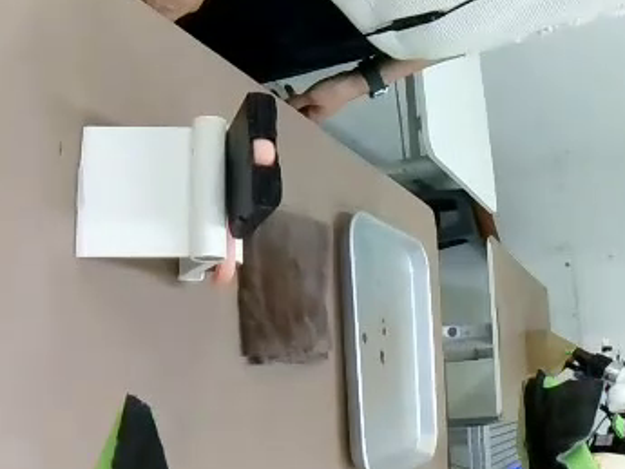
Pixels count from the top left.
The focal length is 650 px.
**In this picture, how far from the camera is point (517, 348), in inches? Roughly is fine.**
94in

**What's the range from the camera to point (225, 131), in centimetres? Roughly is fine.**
49cm

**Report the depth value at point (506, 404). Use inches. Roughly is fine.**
84in

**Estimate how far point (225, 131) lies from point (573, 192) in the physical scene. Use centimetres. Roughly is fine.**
405cm

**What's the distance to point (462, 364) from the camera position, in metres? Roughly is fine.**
3.73m

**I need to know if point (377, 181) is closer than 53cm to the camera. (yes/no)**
no

